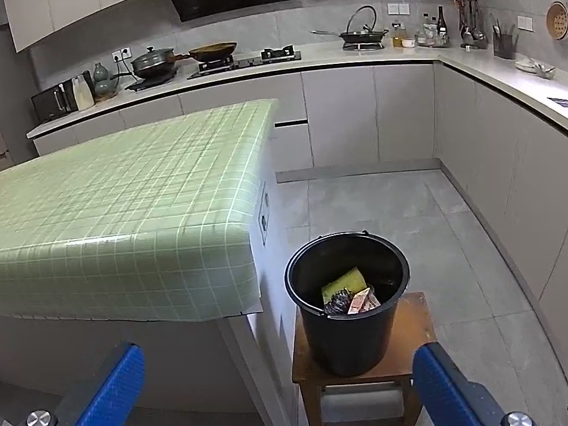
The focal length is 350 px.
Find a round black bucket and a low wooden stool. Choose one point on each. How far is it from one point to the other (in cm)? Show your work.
Round black bucket: pixel (348, 345), depth ≈ 66.4 cm
Low wooden stool: pixel (412, 327), depth ≈ 82.9 cm
Difference in the image plane ≈ 20.2 cm
Depth difference = 82.9 - 66.4 = 16.5 cm
Distance = √(difference in the image plane² + depth difference²) = √(20.2² + 16.5²) = 26.1 cm
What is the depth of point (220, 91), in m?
2.04
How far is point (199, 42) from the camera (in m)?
2.33
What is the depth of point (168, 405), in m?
1.19
